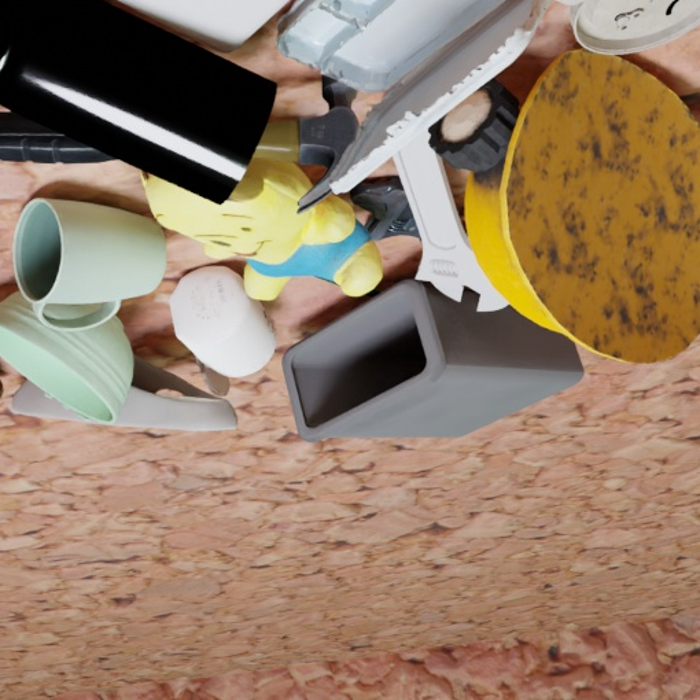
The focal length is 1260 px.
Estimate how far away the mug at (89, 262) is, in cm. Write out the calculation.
Edges: (13, 259), (166, 259)
Actual size ≈ 12.4 cm
Size in the image = 166 - 13 = 153 px
Distance = focal length * actual size / size in the image = 1260 * 12.4 / 153 = 102.1 cm
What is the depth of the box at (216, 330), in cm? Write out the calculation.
Edges: (188, 273), (254, 374)
Actual size ≈ 11.2 cm
Size in the image = sqrt((254 - 188)^2 + (374 - 273)^2) = 121 px
Distance = focal length * actual size / size in the image = 1260 * 11.2 / 121 = 116.6 cm
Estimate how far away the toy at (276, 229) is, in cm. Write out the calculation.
Edges: (143, 176), (380, 280)
Actual size ≈ 20.0 cm
Size in the image = sqrt((380 - 143)^2 + (280 - 176)^2) = 259 px
Distance = focal length * actual size / size in the image = 1260 * 20.0 / 259 = 97.3 cm
